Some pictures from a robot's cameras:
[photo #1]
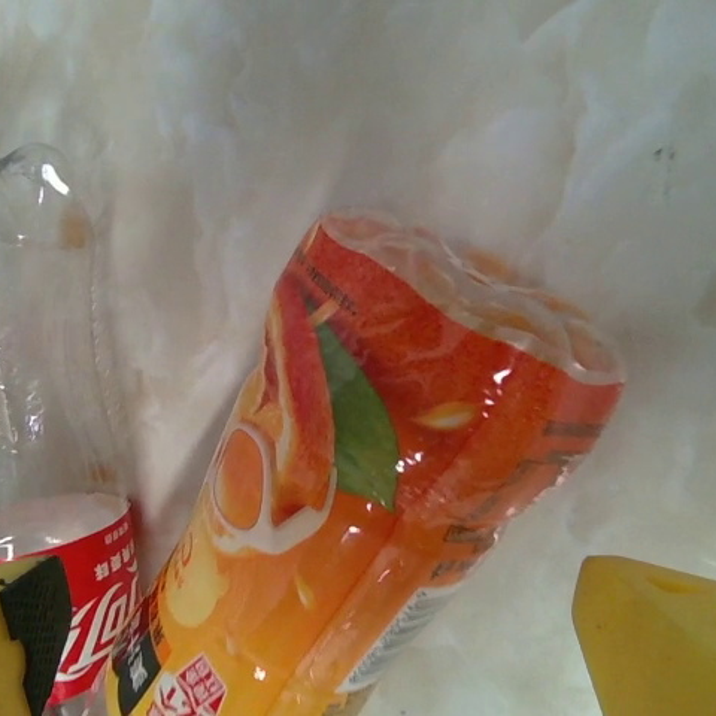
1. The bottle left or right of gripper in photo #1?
Left
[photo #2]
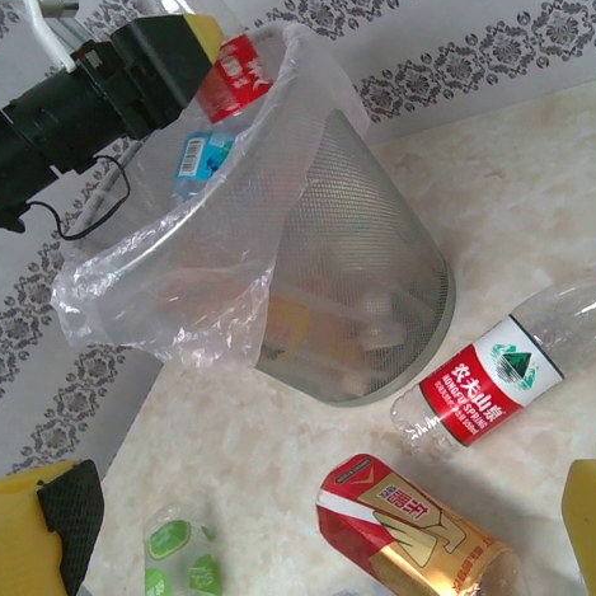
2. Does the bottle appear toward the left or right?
Right
